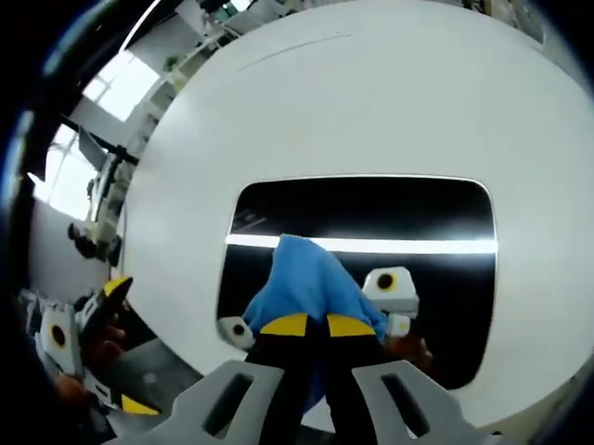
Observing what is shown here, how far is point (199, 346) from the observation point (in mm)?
171

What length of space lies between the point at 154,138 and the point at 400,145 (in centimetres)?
75.1

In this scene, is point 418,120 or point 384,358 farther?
point 418,120

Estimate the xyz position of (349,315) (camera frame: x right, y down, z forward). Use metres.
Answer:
(0.024, 0.052, 0.105)

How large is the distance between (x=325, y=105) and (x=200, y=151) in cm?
21.4

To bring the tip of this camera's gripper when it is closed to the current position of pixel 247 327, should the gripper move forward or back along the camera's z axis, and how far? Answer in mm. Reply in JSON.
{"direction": "forward", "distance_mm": 21}

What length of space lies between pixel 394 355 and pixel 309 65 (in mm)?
378

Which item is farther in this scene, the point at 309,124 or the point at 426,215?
the point at 309,124

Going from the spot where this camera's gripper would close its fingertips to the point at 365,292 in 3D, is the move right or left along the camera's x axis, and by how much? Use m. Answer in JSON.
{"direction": "right", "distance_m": 0.027}

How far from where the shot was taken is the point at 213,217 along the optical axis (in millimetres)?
209

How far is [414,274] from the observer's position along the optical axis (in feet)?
0.376

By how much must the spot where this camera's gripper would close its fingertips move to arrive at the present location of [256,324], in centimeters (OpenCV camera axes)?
(-4.9, 1.7, 0.2)

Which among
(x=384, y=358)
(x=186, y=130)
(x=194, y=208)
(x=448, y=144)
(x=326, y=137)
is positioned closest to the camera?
(x=384, y=358)

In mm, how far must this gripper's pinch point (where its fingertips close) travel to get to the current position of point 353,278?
28

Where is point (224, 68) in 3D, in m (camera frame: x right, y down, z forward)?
(-0.263, -0.498, 0.420)

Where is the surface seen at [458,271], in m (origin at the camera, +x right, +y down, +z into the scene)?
(0.102, 0.030, 0.102)

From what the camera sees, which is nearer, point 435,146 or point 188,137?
point 435,146

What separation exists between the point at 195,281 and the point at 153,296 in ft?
0.443

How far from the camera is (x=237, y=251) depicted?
175 millimetres

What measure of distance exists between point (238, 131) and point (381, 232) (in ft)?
0.759

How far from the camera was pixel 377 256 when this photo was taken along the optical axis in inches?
5.03

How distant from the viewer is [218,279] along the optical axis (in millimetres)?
182

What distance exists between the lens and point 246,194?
7.46 inches

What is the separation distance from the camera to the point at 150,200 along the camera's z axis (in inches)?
12.53

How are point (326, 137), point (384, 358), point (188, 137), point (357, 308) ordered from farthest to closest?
point (188, 137)
point (326, 137)
point (357, 308)
point (384, 358)

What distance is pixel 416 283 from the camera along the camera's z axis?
0.113 meters

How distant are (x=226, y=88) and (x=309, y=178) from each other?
360 millimetres
